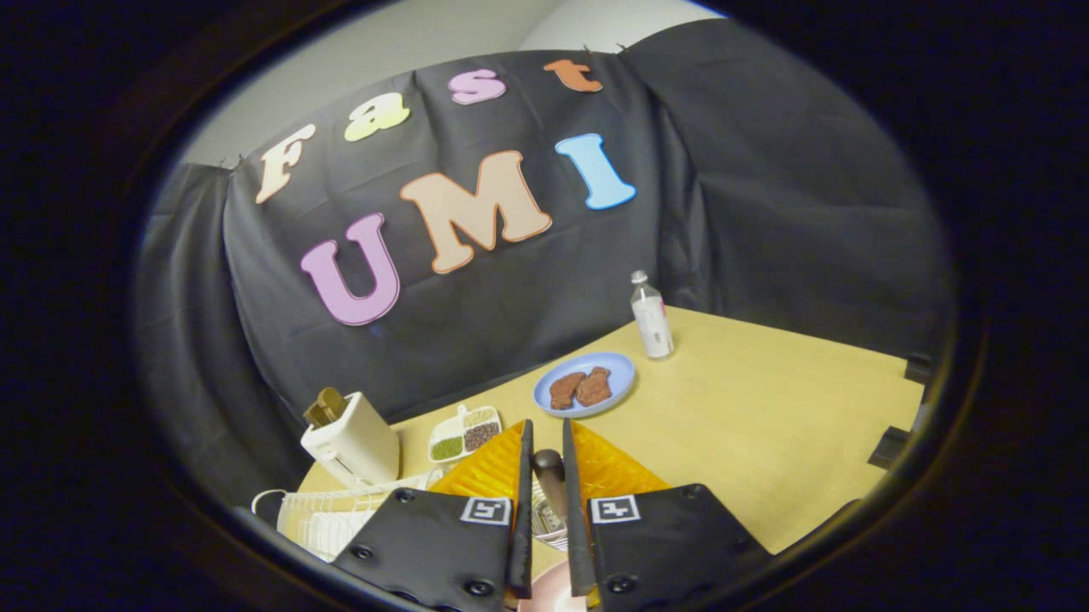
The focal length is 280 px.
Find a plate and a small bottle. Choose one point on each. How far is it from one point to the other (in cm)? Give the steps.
Plate: at (614, 362), depth ≈ 58.6 cm
Small bottle: at (648, 307), depth ≈ 51.8 cm
Difference in the image plane ≈ 14.5 cm
Depth difference = 58.6 − 51.8 = 6.8 cm
Distance = √(difference in the image plane² + depth difference²) = √(14.5² + 6.8²) = 16.0 cm
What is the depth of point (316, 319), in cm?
57.8
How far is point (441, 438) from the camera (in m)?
0.48
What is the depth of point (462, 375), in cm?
76.3
